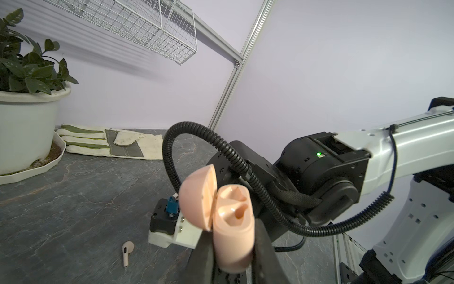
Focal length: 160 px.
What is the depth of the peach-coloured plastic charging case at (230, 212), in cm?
7.4
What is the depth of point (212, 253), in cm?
7.3
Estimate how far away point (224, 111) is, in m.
0.93
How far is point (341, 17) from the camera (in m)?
0.63
